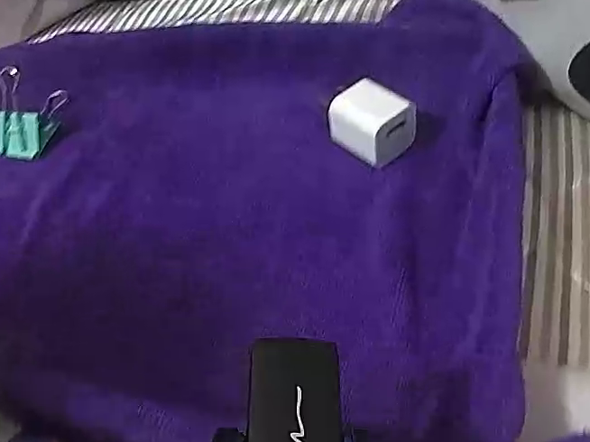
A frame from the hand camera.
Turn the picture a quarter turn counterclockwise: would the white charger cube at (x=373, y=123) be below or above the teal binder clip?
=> above
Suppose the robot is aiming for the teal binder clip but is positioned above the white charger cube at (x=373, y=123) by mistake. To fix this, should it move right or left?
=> left
